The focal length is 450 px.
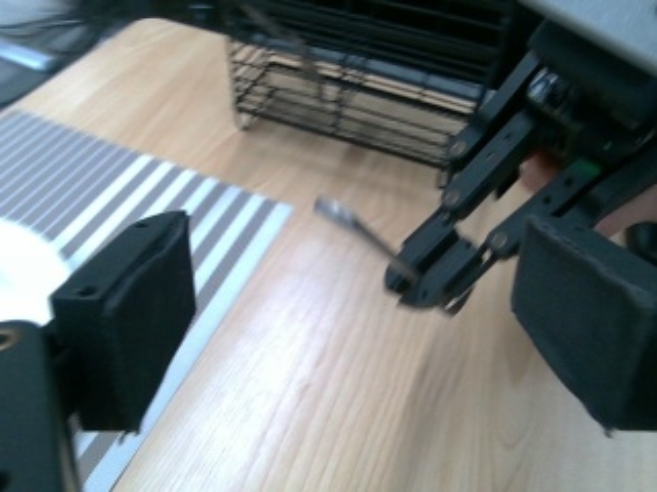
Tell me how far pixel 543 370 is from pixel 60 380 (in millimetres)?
295

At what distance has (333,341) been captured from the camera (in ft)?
0.98

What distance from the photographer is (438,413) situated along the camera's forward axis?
0.27 m

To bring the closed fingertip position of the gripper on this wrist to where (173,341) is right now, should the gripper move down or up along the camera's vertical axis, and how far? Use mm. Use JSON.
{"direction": "down", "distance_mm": 18}

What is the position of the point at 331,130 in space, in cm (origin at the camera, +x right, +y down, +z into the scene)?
(0.3, -11.0, 42.2)

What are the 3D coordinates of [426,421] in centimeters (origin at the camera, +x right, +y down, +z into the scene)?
(5.9, 10.7, 27.0)

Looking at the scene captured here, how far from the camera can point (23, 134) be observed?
0.40 meters

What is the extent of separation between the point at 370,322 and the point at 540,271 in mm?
220

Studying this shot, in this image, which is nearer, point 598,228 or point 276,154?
point 598,228

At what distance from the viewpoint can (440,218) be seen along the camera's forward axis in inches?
7.64

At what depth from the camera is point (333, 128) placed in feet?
1.39

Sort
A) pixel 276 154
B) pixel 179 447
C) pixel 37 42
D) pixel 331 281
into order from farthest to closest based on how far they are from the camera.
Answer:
pixel 37 42, pixel 276 154, pixel 331 281, pixel 179 447

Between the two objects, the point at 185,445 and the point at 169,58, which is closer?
the point at 185,445

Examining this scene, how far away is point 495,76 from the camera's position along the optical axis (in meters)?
0.34

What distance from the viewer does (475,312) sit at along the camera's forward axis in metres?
0.32

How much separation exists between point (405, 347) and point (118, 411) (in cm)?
24.3

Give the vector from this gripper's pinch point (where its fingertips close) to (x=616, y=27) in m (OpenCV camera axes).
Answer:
(0.081, -0.071, 0.027)

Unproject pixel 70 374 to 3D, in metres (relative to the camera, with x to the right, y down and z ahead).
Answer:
(-0.041, 0.020, 0.070)

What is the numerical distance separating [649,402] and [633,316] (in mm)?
15

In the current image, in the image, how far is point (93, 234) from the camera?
0.34 meters

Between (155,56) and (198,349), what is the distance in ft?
1.18

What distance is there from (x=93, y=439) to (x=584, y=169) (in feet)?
0.93

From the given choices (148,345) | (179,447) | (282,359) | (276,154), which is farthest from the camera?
(276,154)

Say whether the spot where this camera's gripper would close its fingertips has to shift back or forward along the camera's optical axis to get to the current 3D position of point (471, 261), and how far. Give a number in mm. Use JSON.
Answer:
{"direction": "forward", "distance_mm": 75}

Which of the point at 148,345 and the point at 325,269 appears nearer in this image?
the point at 148,345

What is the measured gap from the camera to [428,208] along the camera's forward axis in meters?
0.37

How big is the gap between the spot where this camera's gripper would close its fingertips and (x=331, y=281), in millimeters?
217
